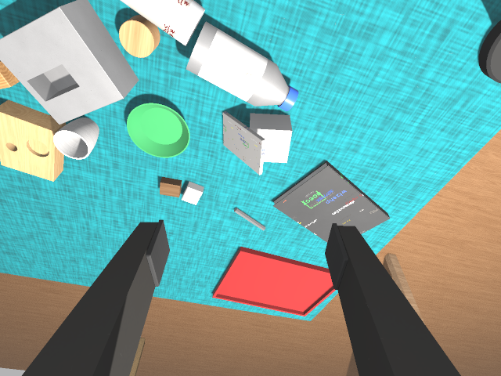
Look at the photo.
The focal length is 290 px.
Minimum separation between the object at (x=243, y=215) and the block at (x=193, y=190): 7.3 cm
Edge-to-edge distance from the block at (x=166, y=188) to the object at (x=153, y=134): 5.9 cm
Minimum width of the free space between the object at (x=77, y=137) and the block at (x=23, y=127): 0.9 cm
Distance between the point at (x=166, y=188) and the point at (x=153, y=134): 10.4 cm
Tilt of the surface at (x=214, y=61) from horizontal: 9°
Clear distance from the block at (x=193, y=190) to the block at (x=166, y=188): 0.5 cm
